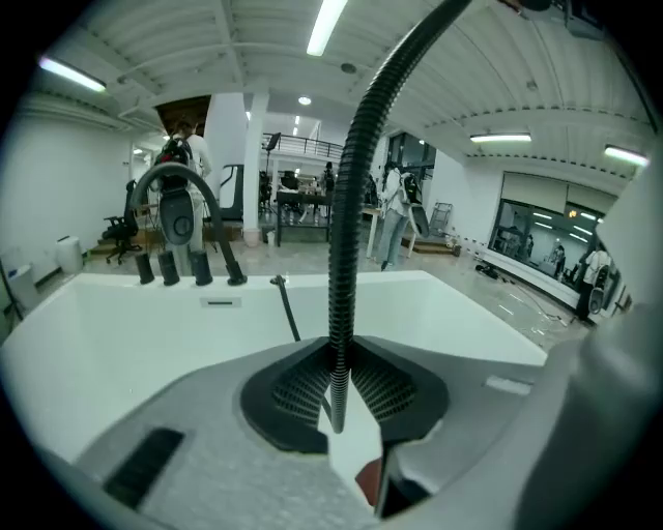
Can you tell how far pixel (279, 234) is from the camera? I need it in meters.
2.41
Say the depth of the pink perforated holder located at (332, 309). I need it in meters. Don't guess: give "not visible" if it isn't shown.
not visible
which one closer to camera, pixel (384, 303) or pixel (226, 179)?
pixel (384, 303)
